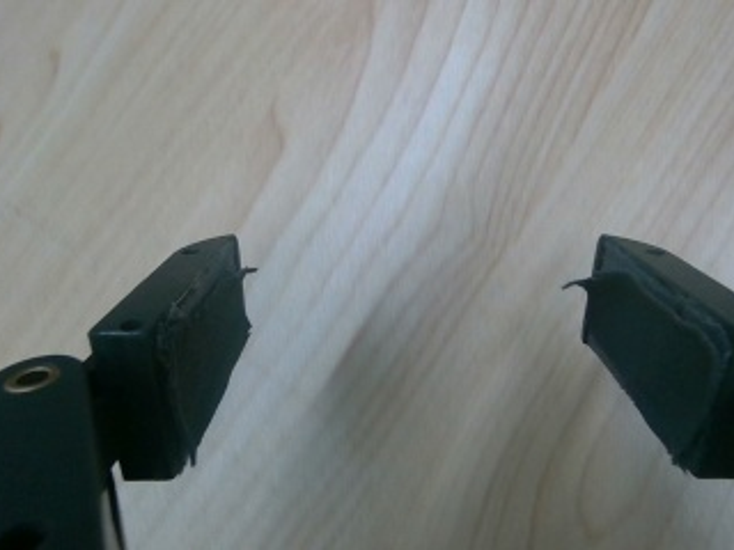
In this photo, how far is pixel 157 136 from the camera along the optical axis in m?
0.163

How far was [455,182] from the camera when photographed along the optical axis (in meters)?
0.134

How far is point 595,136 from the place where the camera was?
12.8 cm

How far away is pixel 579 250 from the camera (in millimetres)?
121

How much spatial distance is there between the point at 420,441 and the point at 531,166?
0.076m

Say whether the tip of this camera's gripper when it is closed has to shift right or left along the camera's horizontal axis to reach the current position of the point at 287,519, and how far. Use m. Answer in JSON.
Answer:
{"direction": "left", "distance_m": 0.032}

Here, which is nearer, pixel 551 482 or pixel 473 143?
pixel 551 482

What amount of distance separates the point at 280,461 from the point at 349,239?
0.197 feet

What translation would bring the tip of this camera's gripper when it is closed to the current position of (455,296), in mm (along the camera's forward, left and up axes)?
(13, -9, 1)

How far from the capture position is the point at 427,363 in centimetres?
12.2

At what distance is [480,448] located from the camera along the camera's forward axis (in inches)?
4.50

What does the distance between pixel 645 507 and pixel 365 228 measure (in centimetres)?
9.2

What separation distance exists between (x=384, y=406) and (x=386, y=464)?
0.013m

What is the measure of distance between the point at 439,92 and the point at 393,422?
0.093 m

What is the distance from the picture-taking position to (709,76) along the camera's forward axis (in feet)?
0.412

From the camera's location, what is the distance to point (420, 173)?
0.137 meters

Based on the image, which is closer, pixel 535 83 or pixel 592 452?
pixel 592 452

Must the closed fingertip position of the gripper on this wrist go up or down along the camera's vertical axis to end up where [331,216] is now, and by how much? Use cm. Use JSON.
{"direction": "up", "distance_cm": 2.3}

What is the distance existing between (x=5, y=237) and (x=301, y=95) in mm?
108

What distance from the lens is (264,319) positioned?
0.135m

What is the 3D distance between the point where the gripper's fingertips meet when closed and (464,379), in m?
0.022

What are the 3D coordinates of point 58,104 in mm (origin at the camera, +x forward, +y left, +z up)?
(178, 110, 61)

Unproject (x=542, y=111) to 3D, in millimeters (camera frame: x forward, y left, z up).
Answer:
(134, -48, 45)

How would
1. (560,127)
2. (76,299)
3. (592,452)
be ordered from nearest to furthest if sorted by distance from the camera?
(592,452)
(560,127)
(76,299)

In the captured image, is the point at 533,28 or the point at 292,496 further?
the point at 533,28

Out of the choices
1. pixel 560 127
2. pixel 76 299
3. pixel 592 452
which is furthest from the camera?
pixel 76 299

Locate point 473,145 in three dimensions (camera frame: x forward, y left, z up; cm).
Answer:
(13.6, -2.9, 3.6)
